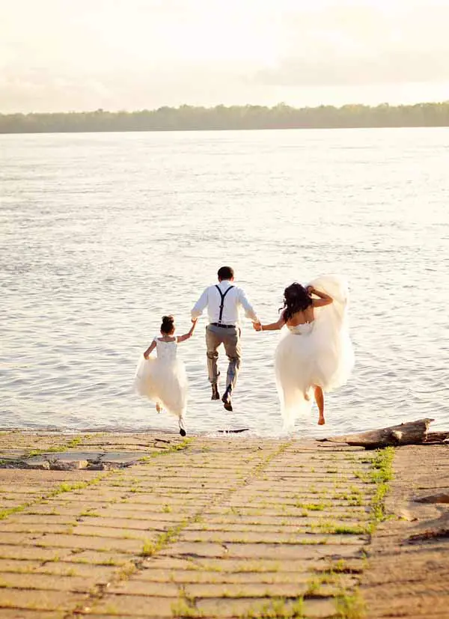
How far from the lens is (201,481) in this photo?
886cm

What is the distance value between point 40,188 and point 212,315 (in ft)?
213

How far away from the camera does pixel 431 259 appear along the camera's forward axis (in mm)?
36656

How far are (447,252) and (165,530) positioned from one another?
33.7 m

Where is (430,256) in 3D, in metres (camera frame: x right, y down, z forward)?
(8.67, -2.23, 37.56)

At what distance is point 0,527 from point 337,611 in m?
3.08

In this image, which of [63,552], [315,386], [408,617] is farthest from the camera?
[315,386]

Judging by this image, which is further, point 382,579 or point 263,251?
point 263,251

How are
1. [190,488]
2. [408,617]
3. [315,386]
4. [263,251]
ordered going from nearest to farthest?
[408,617], [190,488], [315,386], [263,251]

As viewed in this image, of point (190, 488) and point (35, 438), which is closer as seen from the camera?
point (190, 488)

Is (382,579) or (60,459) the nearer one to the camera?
(382,579)

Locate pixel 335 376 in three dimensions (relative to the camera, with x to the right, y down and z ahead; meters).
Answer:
(1.52, 0.91, 12.25)

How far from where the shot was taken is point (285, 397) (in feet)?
41.4

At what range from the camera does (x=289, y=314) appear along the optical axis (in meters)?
12.0

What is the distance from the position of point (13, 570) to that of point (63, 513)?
1.42m

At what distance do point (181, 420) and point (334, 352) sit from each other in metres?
2.80

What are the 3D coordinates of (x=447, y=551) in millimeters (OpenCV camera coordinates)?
(1440, 1558, 5758)

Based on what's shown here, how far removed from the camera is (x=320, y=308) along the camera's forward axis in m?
12.4

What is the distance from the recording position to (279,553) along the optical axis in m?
6.10

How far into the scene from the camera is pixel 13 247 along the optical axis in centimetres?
4003

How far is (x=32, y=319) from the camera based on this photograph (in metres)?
24.9

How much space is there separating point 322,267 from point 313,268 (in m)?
0.47

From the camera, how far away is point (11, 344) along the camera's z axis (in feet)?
71.4
